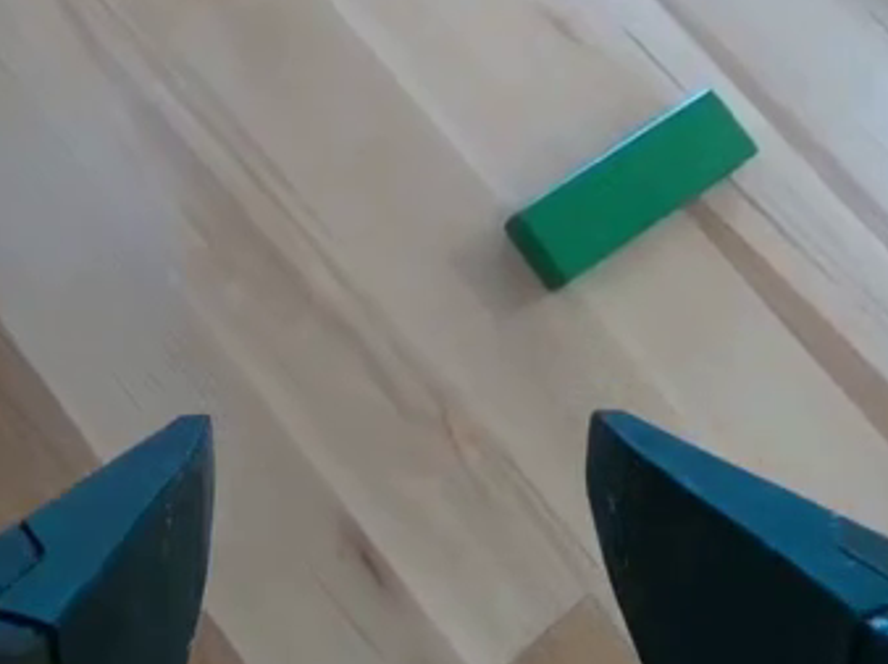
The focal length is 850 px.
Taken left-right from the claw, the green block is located 4 in to the right.
